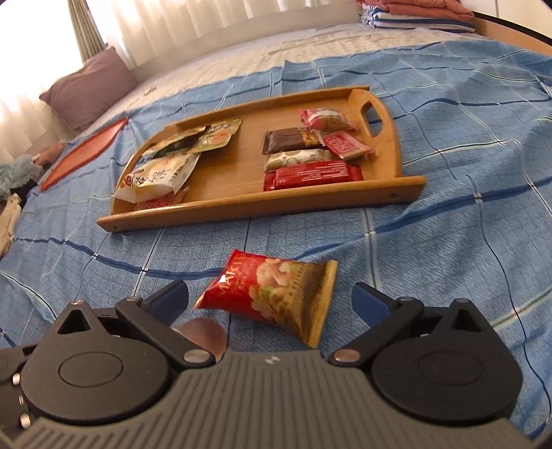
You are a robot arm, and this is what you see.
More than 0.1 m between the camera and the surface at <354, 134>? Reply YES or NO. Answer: YES
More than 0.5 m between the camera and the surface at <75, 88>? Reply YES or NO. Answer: YES
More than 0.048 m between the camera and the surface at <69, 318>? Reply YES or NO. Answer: YES
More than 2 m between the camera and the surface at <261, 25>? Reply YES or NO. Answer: NO
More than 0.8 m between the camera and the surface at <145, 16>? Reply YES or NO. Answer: YES
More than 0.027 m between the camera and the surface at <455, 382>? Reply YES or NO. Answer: YES
